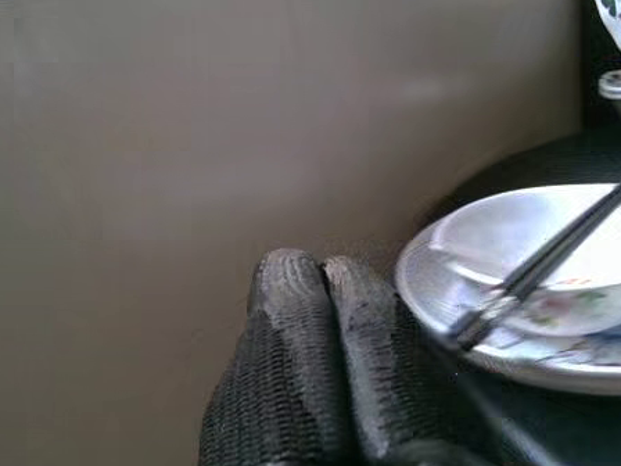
<question>What is the distance between the camera and pixel (186, 28) (centimeters)?</question>
<answer>Depth: 32.8 centimetres.</answer>
<question>Give a pixel on a flowered plate, and its distance along the optical axis in centimeters. Not visible? Then just say "not visible".</question>
<answer>(611, 355), 27.8 centimetres</answer>
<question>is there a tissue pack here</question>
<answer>no</answer>
<question>Which of pixel (477, 420) or pixel (125, 149) is the shorter distance from the camera?</question>
<answer>Going with pixel (477, 420).</answer>
